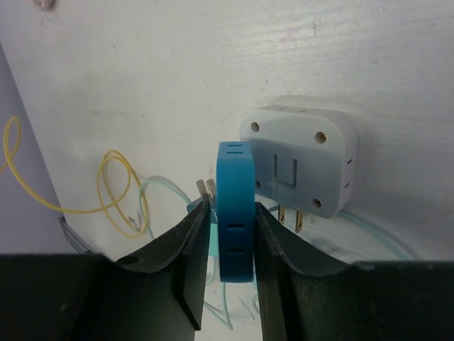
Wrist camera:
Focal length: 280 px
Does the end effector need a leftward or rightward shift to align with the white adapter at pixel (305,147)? Right
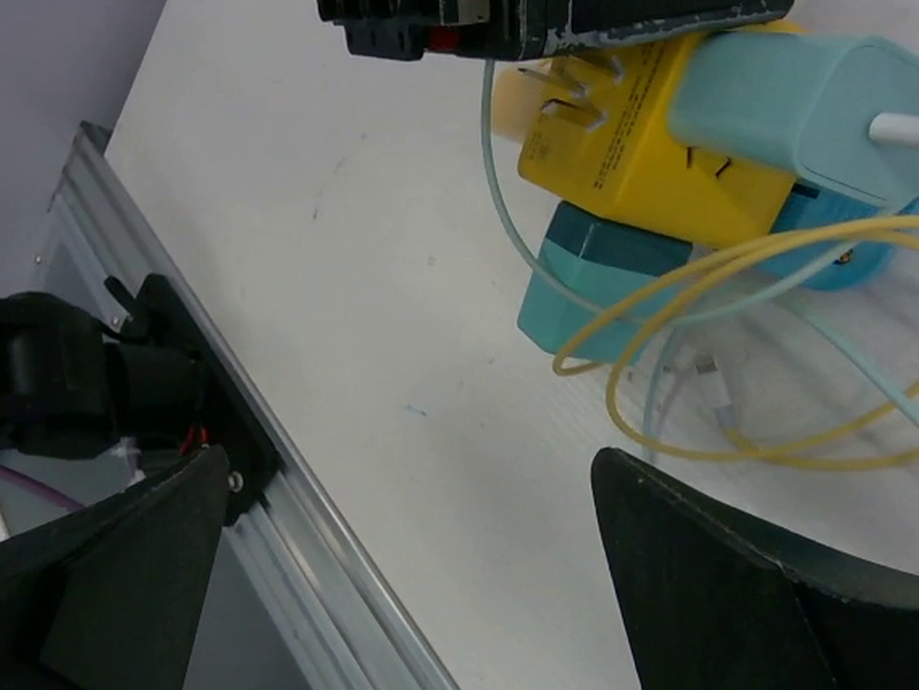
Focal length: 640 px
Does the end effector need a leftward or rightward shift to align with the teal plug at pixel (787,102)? Right
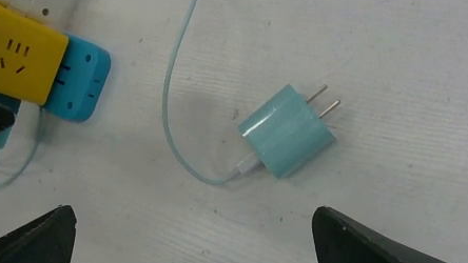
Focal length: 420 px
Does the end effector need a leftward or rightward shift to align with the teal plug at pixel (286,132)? Right
